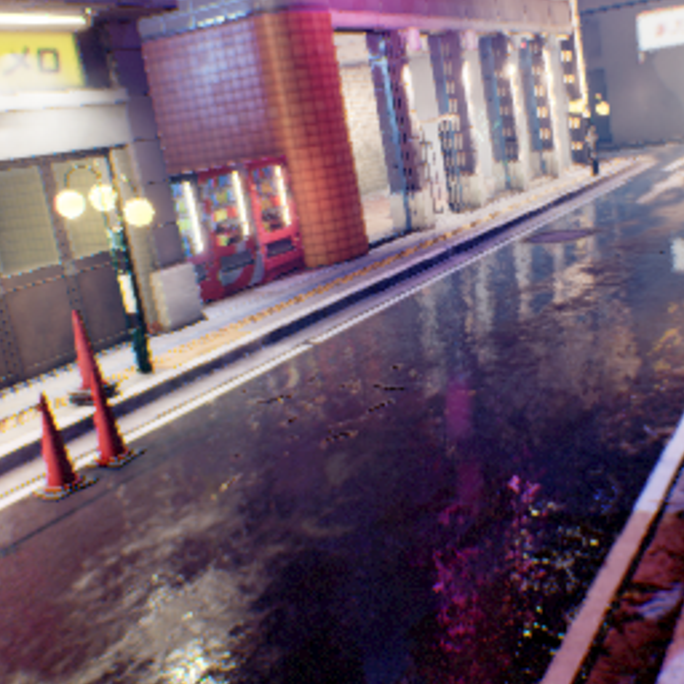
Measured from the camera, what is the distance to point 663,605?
4262 mm

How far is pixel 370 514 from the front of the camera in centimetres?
599

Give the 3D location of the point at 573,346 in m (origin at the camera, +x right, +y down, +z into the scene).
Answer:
(2.49, 0.02, 8.86)

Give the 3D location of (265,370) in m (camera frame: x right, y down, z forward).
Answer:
(-0.82, 0.29, 10.20)

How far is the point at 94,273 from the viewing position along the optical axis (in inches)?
449

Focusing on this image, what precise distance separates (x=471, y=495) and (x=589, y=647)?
190 centimetres

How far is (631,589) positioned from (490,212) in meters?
15.7

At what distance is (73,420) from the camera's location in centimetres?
884

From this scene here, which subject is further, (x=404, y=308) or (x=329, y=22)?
(x=329, y=22)

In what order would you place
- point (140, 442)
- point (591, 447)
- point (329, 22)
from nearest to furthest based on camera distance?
1. point (591, 447)
2. point (140, 442)
3. point (329, 22)

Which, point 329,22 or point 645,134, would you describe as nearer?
point 329,22

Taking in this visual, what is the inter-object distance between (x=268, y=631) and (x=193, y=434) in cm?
375

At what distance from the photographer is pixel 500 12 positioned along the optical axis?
70.7 ft

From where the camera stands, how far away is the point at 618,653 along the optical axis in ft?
13.1

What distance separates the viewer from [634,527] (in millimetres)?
5073

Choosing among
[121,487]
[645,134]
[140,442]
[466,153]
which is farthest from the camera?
[645,134]

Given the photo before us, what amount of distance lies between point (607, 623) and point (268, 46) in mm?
12667

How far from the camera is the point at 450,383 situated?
332 inches

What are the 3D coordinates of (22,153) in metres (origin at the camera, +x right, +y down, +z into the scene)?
(-3.61, -2.22, 10.27)

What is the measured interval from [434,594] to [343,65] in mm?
24599

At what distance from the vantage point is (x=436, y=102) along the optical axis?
29473 mm

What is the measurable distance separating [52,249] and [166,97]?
469cm

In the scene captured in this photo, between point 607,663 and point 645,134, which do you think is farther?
point 645,134
